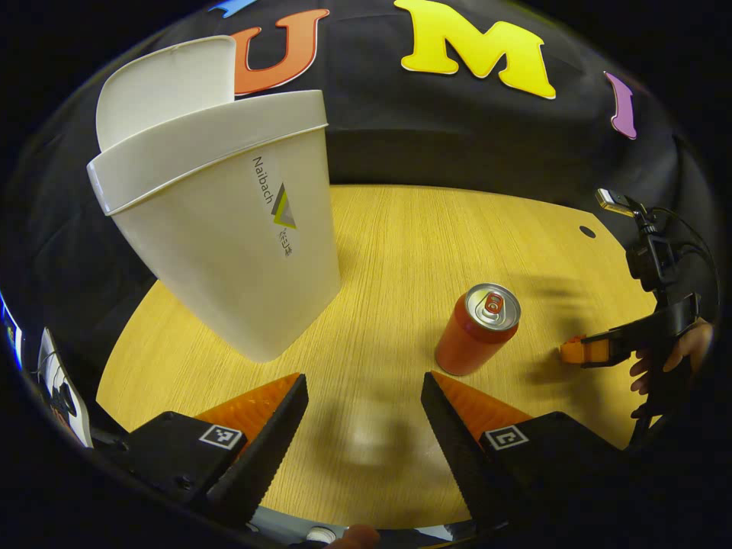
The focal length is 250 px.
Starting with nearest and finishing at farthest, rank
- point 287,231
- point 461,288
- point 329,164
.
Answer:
point 287,231
point 461,288
point 329,164

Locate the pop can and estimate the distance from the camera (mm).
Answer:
(478, 328), 173 mm

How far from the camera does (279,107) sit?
12.3cm

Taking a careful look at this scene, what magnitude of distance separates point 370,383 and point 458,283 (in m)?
0.202

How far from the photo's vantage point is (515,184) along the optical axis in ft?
1.542

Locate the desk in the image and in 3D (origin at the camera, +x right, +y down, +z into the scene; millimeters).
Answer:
[403,252], at (61, -42, 392)

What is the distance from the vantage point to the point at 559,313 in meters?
0.278

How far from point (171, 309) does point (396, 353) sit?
37.5 centimetres

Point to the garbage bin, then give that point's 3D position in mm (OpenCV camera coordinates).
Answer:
(228, 236), at (-97, -31, 150)

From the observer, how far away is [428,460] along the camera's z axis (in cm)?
17.0

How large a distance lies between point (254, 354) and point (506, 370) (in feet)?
0.965

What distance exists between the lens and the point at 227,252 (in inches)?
6.13

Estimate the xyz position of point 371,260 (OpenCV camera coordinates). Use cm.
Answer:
(0.9, -2.5, 38.2)

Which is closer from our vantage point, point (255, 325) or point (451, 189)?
point (255, 325)

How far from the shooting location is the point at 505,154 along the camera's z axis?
1.331 ft

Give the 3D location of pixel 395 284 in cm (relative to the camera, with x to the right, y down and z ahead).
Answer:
(4.2, 1.5, 34.5)

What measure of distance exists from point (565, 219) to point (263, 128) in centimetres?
65.7

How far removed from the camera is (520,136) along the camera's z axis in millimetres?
357

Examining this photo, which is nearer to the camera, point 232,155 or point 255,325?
point 232,155

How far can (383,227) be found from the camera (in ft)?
1.452
